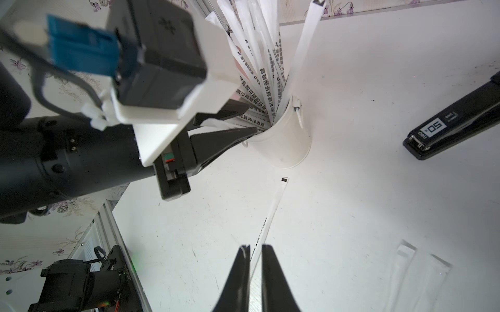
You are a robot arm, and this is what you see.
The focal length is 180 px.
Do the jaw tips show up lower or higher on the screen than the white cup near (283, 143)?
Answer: In the picture, the jaw tips appear lower than the white cup near (283, 143).
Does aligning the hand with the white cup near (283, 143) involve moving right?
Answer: Yes.
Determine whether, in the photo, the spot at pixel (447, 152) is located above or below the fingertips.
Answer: The spot at pixel (447, 152) appears above the fingertips in the photo.
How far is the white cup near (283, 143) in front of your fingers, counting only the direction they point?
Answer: 17.1 cm in the pointing direction.
